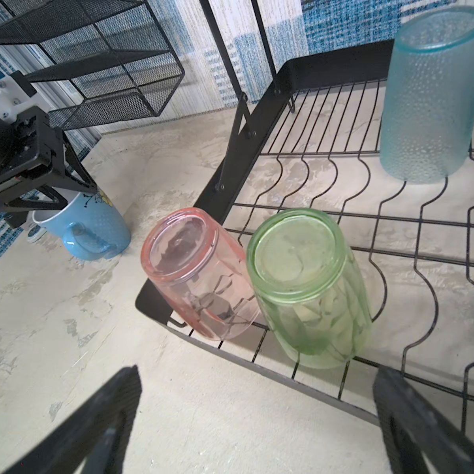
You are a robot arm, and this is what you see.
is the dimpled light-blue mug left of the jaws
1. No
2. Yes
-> 2. Yes
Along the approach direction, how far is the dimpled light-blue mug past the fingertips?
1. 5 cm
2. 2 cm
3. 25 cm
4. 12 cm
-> 3. 25 cm
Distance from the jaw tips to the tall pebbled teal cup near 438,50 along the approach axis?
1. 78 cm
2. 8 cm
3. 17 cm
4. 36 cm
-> 3. 17 cm
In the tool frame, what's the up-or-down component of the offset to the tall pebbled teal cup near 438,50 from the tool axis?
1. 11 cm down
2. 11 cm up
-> 2. 11 cm up
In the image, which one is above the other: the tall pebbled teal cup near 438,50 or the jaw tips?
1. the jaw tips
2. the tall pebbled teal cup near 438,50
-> 2. the tall pebbled teal cup near 438,50
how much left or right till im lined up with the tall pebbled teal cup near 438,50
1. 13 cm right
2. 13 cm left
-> 1. 13 cm right
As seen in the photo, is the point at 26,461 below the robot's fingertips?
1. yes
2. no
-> 1. yes
